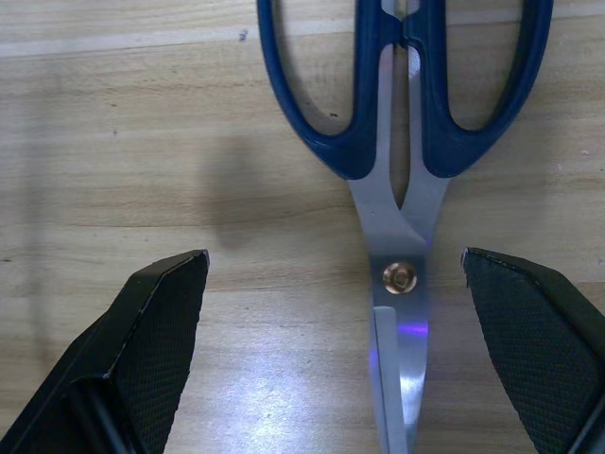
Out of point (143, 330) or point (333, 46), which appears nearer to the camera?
point (143, 330)

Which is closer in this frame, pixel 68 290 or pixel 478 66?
pixel 478 66

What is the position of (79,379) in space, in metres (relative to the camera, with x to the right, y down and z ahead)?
(-0.034, 0.024, 0.057)

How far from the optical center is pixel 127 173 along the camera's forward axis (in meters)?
0.124

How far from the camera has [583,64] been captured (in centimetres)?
10.5

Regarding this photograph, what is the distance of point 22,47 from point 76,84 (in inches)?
0.90

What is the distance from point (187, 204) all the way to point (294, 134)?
4.2 centimetres

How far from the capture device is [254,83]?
117 mm

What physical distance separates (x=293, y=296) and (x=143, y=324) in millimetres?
60

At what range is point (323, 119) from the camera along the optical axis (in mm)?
114

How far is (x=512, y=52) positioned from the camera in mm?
107

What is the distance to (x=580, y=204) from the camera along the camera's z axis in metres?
0.110

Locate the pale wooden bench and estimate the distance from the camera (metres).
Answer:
(142, 113), 0.122 metres

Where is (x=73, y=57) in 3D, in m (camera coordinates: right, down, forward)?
(-0.076, -0.057, 0.123)

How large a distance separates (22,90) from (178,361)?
114mm

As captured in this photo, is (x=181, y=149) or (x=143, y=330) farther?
(x=181, y=149)

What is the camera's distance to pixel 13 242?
0.131 meters

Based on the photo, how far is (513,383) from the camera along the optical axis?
0.079 metres
